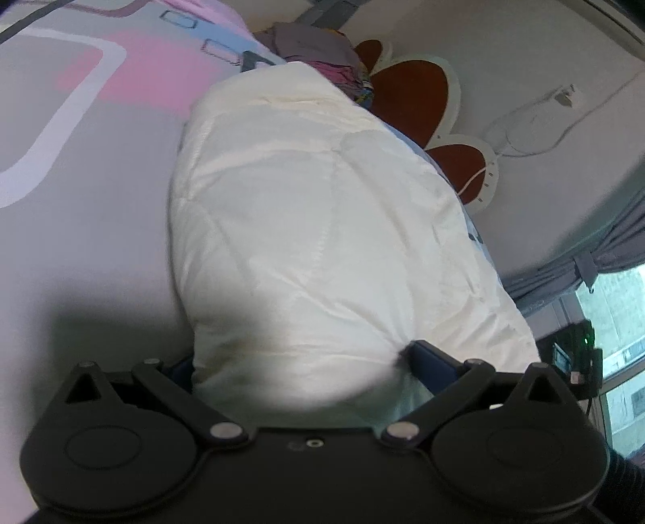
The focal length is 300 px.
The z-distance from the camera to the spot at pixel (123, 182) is 14.8 cm.
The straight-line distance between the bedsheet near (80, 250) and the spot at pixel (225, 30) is 53.4 cm.
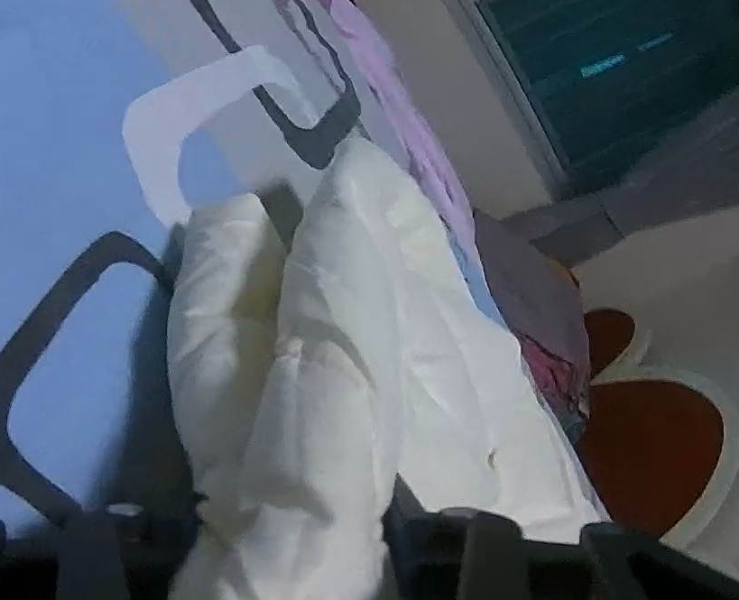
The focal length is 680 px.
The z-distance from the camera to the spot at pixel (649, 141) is 210.5 cm.
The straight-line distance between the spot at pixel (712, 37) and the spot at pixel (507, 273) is 110.5 cm.
